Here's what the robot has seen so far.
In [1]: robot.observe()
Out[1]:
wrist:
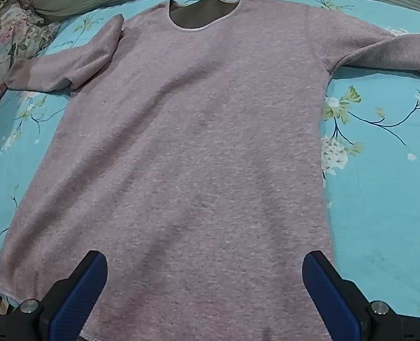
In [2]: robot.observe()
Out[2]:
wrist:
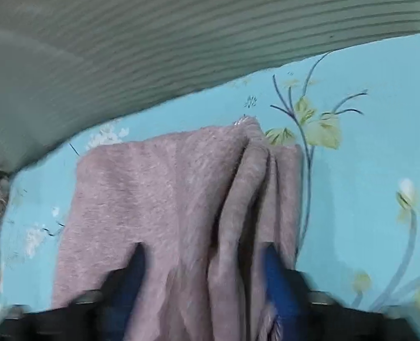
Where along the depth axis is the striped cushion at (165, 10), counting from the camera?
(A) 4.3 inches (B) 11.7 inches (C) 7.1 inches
(C)
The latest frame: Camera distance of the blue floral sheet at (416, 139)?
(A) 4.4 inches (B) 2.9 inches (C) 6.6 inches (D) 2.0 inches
(A)
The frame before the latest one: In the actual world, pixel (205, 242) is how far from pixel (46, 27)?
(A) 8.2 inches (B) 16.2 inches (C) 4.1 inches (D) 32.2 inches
(D)
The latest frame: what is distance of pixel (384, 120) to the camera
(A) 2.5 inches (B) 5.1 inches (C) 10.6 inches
(B)
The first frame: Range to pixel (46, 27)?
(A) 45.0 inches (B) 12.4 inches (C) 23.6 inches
(C)
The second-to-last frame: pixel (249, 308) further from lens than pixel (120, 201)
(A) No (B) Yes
(A)
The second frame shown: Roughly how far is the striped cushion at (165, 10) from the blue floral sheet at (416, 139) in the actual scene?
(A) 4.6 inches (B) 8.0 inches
(B)
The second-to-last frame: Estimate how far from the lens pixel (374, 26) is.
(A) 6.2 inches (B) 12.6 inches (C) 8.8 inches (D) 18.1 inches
(B)
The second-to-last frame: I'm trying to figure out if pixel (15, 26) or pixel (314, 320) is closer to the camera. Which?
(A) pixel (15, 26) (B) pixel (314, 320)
(B)
